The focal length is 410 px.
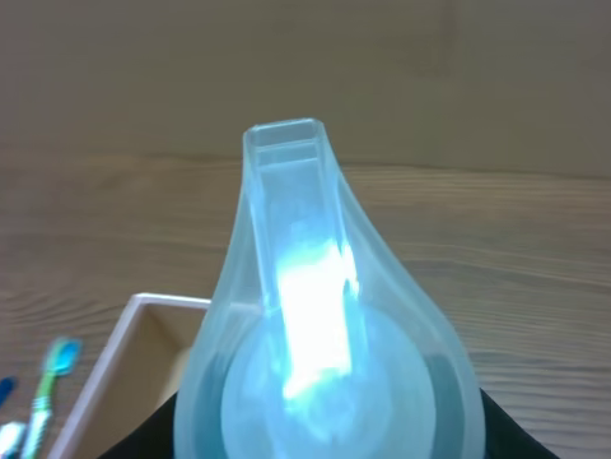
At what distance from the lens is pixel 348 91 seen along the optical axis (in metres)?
0.486

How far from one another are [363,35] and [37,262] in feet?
1.565

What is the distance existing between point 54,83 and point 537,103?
61.0 centimetres

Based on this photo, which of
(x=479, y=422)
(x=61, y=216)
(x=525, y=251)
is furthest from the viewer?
(x=61, y=216)

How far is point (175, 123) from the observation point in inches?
22.81

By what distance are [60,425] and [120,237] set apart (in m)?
0.226

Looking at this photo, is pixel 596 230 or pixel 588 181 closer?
pixel 596 230

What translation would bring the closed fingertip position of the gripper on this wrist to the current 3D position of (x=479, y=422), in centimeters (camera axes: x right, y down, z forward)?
(2.1, -0.5, -3.3)

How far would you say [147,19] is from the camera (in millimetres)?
466

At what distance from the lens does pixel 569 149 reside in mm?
482

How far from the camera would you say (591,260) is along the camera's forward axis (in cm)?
42.6

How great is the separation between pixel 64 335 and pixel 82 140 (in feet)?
1.054

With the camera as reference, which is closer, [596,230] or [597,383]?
[597,383]

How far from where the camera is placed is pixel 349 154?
561 mm

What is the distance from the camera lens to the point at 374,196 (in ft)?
1.732

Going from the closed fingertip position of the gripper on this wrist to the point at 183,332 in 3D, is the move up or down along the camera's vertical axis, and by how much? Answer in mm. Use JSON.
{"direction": "down", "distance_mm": 60}

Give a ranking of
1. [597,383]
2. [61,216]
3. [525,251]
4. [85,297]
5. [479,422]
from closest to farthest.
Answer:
[479,422], [597,383], [525,251], [85,297], [61,216]

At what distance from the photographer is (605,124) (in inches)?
17.55

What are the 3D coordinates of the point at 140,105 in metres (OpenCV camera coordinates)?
(-0.220, -0.167, 0.565)

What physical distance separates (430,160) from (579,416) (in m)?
0.331

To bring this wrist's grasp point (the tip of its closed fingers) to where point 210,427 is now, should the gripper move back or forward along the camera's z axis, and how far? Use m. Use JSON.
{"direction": "back", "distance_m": 0.019}

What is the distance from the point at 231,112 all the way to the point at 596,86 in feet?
1.394

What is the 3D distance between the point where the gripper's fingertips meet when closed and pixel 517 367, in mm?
346

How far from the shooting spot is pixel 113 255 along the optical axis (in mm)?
522

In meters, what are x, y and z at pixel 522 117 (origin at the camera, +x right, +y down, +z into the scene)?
(0.253, -0.130, 0.464)

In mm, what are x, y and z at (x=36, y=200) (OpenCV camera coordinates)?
(-385, -41, 610)

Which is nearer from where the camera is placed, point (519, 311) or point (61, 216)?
point (519, 311)
